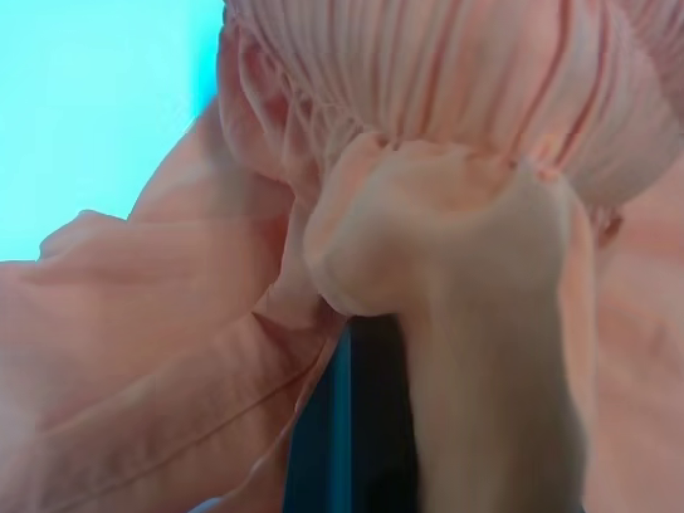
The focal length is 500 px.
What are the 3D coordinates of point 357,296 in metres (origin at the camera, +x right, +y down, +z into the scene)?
(0.002, 0.006, 0.072)

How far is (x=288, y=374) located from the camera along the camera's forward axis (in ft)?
0.313

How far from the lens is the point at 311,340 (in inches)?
3.81

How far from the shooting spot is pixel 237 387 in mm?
93

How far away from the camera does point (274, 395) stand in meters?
0.094

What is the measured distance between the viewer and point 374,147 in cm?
7.1

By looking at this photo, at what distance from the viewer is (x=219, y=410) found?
9.2cm

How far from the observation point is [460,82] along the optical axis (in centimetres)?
6.1

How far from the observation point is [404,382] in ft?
0.215

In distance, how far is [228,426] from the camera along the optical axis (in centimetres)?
9.1

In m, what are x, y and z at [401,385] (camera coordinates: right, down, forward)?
(0.008, 0.017, 0.065)

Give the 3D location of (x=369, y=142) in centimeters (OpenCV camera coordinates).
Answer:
(0.4, -1.6, 7.2)
